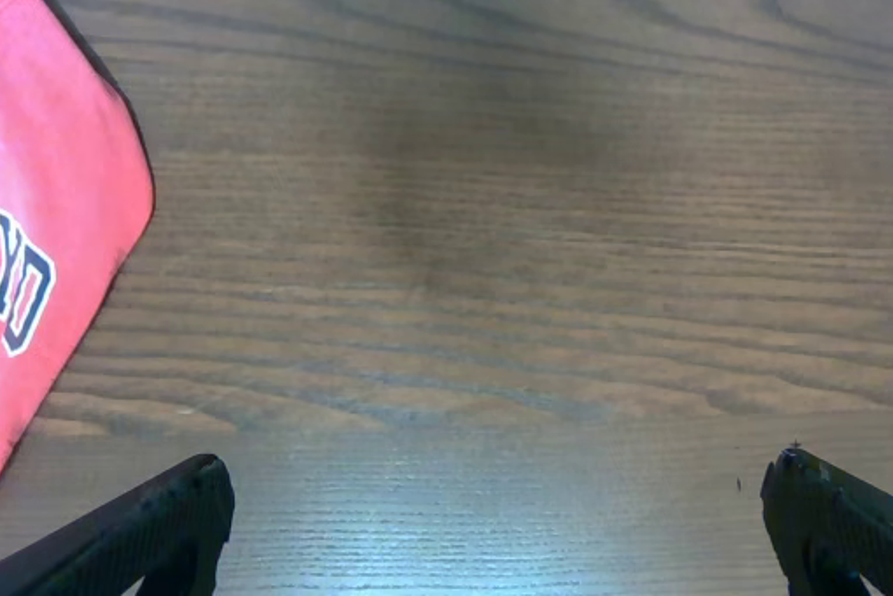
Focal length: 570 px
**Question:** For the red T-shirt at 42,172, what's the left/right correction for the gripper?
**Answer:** Left by 217 millimeters.

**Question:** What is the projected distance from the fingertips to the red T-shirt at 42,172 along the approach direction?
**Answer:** Roughly 191 millimeters.

